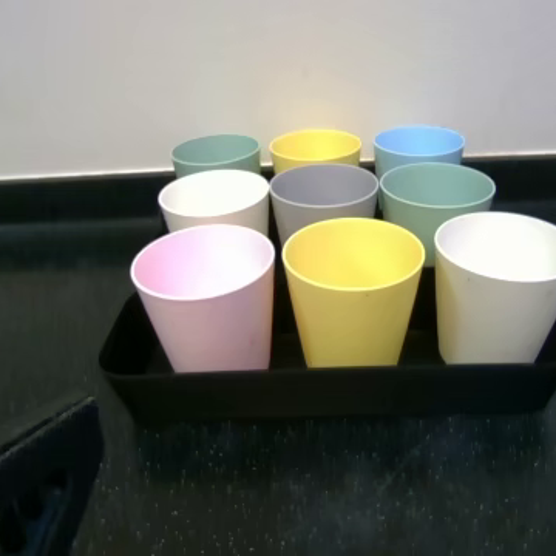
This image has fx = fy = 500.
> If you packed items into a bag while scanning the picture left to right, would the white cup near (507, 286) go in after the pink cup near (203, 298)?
yes
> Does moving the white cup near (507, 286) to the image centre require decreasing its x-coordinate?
yes
